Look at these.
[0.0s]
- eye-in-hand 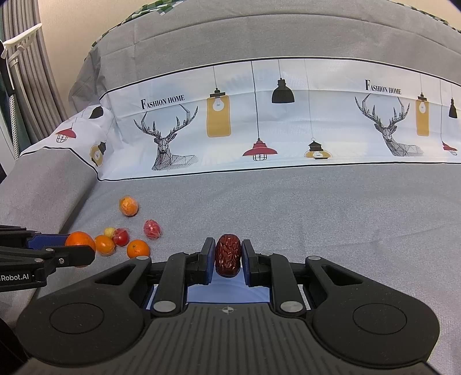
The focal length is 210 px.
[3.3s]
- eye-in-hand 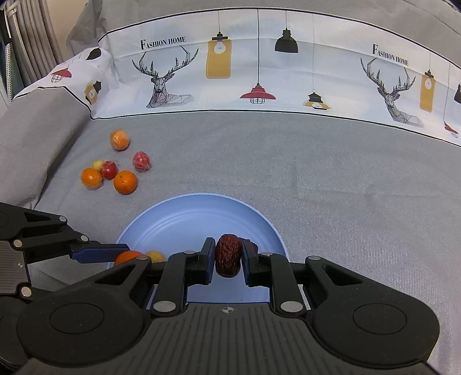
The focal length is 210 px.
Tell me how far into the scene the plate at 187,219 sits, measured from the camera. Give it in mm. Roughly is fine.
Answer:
267 millimetres
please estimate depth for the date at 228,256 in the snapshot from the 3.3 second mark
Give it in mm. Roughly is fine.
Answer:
128 millimetres
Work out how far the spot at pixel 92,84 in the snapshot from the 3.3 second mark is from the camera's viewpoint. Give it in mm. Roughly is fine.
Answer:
445 millimetres
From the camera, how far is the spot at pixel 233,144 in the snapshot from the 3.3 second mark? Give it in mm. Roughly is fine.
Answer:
364 millimetres
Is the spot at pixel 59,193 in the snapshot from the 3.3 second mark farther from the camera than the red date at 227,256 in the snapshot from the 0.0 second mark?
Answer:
yes
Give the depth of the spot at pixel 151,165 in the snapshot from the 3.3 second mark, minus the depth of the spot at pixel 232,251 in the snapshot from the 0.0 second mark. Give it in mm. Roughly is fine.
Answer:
220 millimetres
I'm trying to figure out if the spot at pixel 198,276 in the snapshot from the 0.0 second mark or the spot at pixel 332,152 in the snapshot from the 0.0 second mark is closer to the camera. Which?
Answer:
the spot at pixel 198,276 in the snapshot from the 0.0 second mark
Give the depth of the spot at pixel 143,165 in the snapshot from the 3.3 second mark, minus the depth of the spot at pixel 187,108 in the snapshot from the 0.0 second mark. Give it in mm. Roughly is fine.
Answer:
-214 millimetres
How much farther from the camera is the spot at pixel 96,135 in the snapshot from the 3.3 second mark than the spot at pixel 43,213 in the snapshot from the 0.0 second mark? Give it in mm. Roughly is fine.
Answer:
100 millimetres
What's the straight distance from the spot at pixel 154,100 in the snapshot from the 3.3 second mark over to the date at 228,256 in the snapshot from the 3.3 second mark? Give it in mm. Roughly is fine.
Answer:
504 millimetres
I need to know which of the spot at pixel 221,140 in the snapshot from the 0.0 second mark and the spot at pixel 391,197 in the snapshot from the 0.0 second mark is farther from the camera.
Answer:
the spot at pixel 221,140 in the snapshot from the 0.0 second mark
